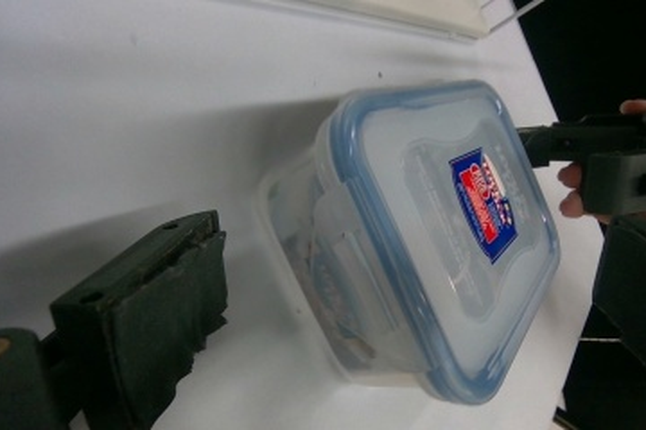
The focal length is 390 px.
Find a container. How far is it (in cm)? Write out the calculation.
Pixel: (424, 242)
Opposite edges: (351, 94), (494, 395)
Apparent span = √((494 - 351)² + (395 - 94)²) = 333 px
True span ≈ 9.3 cm
Distance = focal length · true span / apparent span = 390 · 9.3 / 333 = 10.9 cm
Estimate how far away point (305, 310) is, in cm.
13.0
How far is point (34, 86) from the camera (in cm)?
9.1
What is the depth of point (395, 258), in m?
0.096
